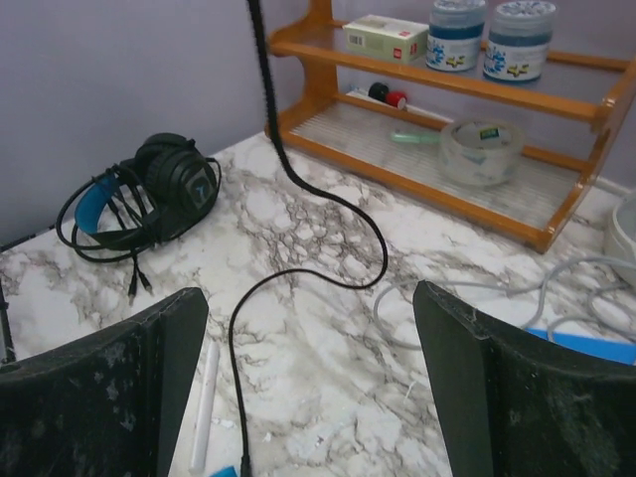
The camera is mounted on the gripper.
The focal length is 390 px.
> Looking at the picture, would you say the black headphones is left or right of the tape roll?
left
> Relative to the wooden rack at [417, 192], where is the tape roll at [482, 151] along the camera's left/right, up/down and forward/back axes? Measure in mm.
80 right / 51 up / 22 back
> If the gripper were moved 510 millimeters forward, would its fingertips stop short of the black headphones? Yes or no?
No
